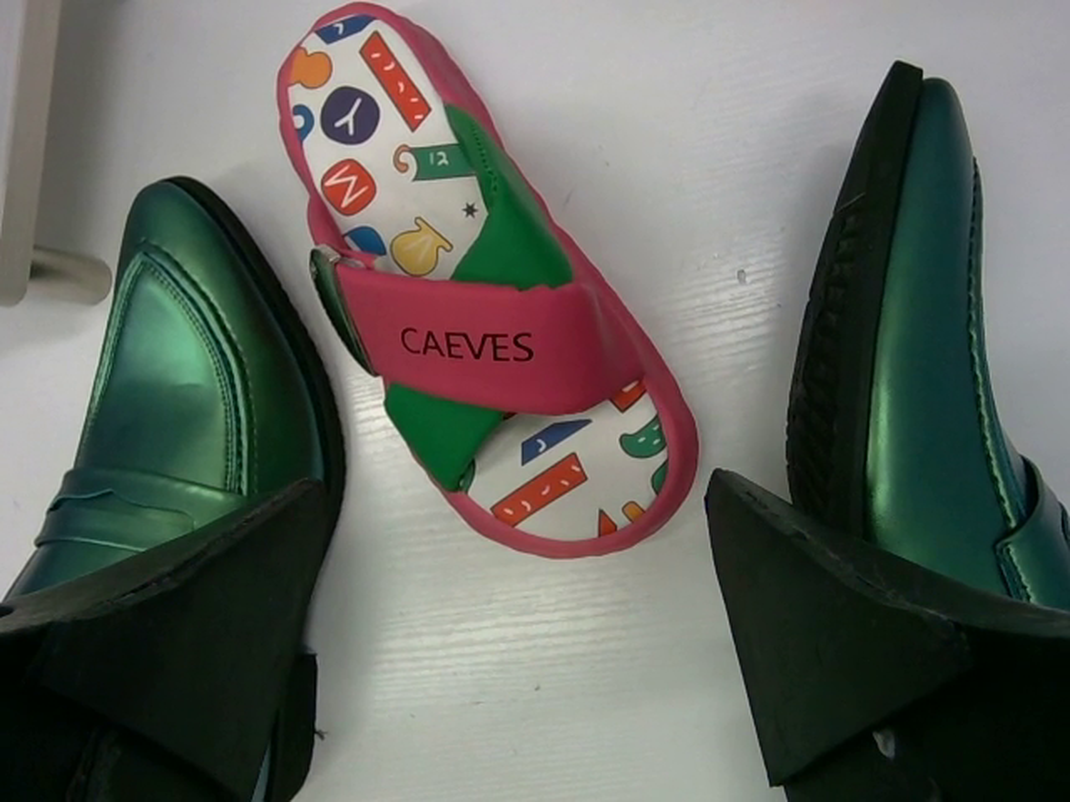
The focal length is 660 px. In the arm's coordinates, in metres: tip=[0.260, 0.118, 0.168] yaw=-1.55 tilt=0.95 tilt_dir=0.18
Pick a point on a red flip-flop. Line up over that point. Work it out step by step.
Red flip-flop: at (485, 318)
Going straight down, the gripper lands at: (588, 470)
Gap right in the picture ≈ -0.022 m
Gap up in the picture ≈ 0.049 m
Picture right, in the arm's axes = (cos(yaw), sin(yaw)) = (cos(-1.55), sin(-1.55)) = (0.021, -1.000)
Picture up, in the arm's axes = (-sin(yaw), cos(yaw)) = (1.000, 0.021)
Move = gap right × picture right + gap up × picture up = -0.022 × (0.021, -1.000) + 0.049 × (1.000, 0.021) = (0.049, 0.023) m
Target = tip + move = (0.260, 0.118) + (0.049, 0.023) = (0.309, 0.141) m
Distance to move = √(0.049² + 0.023²) = 0.054 m
Lined up before the move (within 0.02 m)? 0.054 ≥ 0.02, so no
